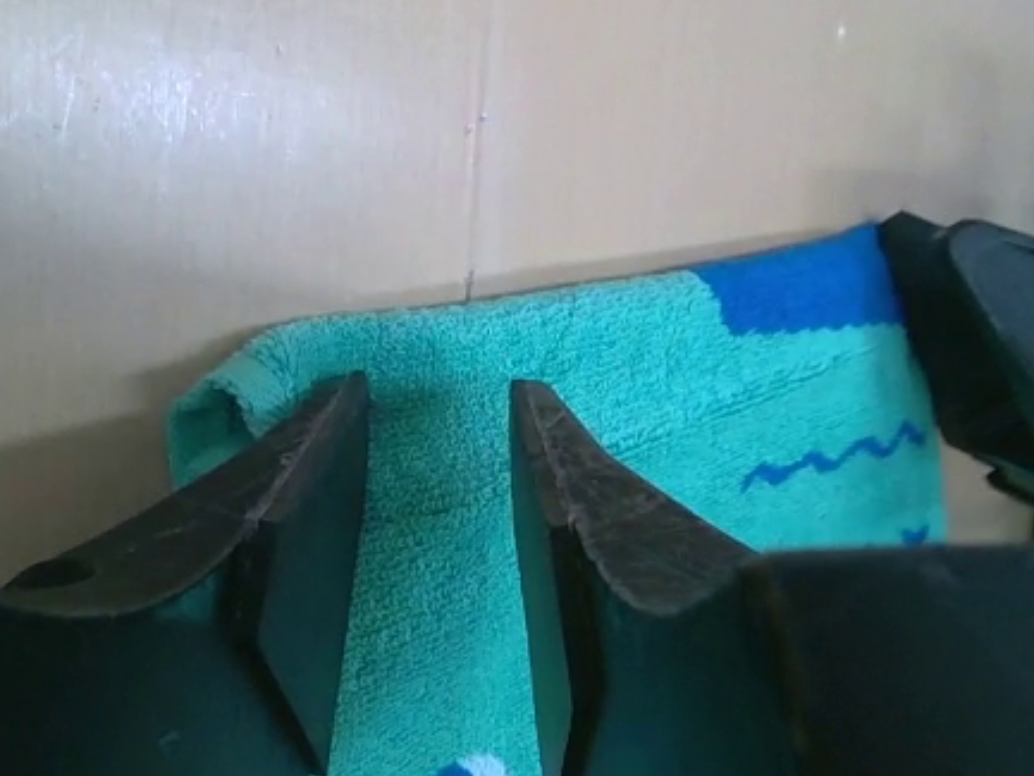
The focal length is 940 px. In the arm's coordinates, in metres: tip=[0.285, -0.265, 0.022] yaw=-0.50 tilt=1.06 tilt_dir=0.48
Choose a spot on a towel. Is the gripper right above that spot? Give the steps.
Towel: at (753, 380)
Going straight down, the gripper lands at: (414, 395)
Offset right in the picture ~ 0.102 m
Offset up in the picture ~ -0.010 m
Picture right, in the arm's axes = (cos(yaw), sin(yaw)) = (cos(-0.50), sin(-0.50)) = (0.878, -0.479)
Picture up, in the arm's axes = (-sin(yaw), cos(yaw)) = (0.479, 0.878)
Move = offset right * picture right + offset up * picture up = 0.102 * (0.878, -0.479) + (-0.010) * (0.479, 0.878) = (0.085, -0.058) m
Target = tip + move = (0.285, -0.265) + (0.085, -0.058) = (0.370, -0.323) m
Length of the move = sqrt(0.085**2 + (-0.058)**2) = 0.103 m
Lined up (within 0.02 m)? 0.103 >= 0.02, so no
